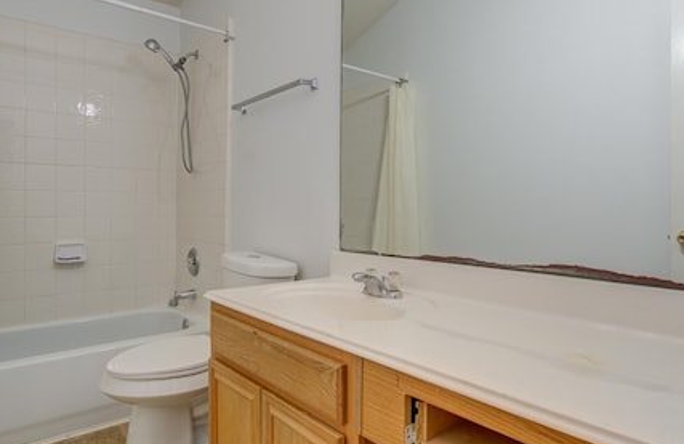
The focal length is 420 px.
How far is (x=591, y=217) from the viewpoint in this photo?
39.2 inches

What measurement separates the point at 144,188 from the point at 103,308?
82 cm

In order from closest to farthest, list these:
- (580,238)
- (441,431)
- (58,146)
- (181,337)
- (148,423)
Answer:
1. (441,431)
2. (580,238)
3. (148,423)
4. (181,337)
5. (58,146)

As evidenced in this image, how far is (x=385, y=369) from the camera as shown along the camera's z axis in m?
0.80

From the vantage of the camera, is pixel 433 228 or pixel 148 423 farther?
pixel 148 423

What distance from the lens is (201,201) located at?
2544 mm

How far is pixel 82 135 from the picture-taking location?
8.21 feet

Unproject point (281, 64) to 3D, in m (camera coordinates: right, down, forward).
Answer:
(-0.28, -0.71, 1.89)

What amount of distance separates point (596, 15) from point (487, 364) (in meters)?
0.83

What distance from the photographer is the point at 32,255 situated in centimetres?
235

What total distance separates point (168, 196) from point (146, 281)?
60cm

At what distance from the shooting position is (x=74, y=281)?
8.16 feet

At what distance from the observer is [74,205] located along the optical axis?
2.48m

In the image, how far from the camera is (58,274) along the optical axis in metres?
2.43

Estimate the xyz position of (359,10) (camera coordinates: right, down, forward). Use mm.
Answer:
(59, -768, 1523)

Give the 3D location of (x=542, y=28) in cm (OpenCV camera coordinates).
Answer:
(50, -49, 108)

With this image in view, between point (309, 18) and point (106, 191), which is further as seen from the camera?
point (106, 191)

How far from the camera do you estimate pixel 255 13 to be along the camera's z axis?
2.05m

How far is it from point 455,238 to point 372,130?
0.49 meters

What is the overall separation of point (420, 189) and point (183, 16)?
90.9 inches

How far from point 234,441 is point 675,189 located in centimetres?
123

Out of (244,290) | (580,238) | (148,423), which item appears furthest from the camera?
(148,423)

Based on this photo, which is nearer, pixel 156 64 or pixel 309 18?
pixel 309 18
